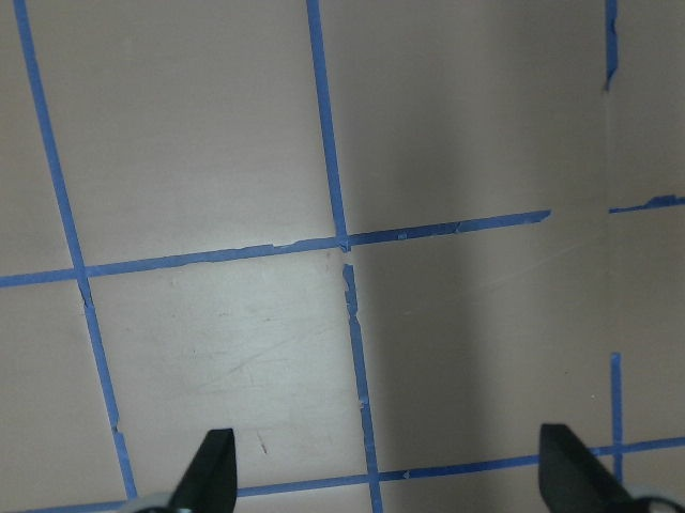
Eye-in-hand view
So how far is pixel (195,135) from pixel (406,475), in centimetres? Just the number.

38

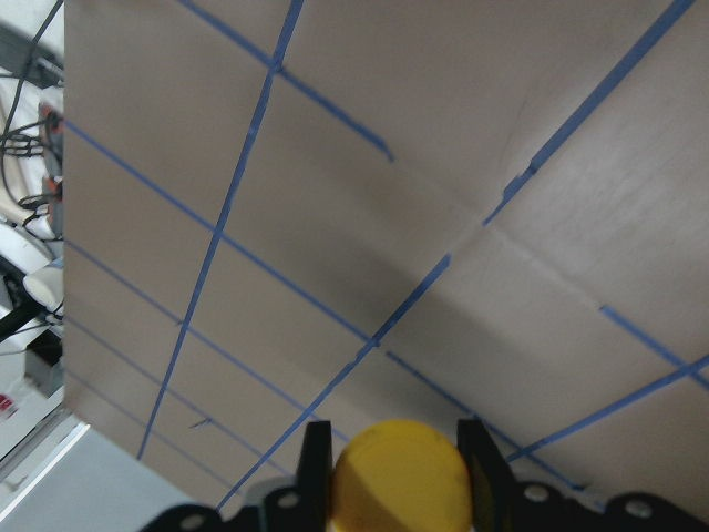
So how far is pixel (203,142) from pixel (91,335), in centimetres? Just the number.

59

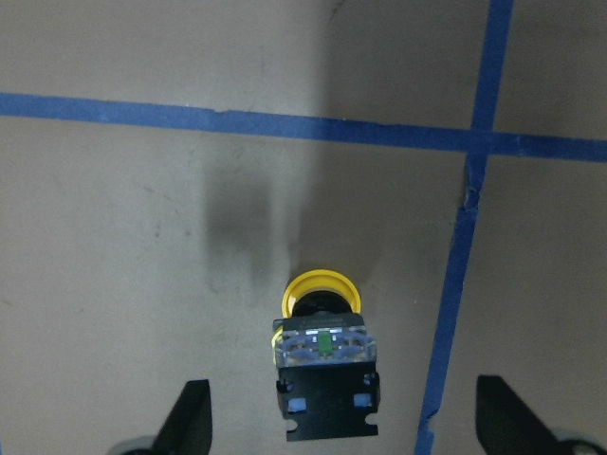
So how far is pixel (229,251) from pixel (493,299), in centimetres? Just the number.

13

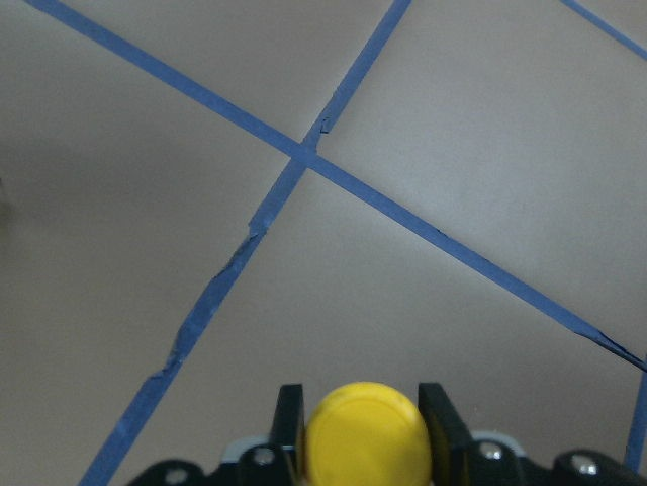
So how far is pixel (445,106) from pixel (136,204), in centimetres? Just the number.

20

